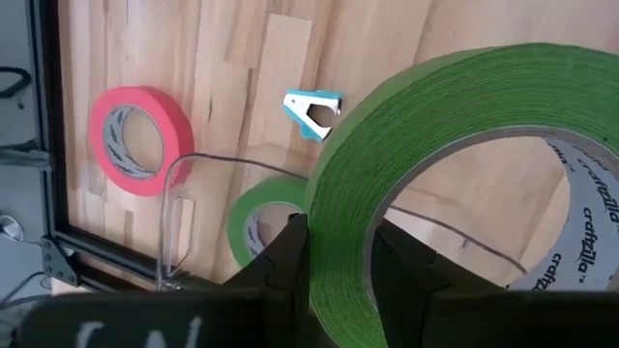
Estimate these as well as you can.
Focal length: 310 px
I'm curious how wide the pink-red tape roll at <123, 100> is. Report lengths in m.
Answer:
0.110m
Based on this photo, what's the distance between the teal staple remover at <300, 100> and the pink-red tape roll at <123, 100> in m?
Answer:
0.191m
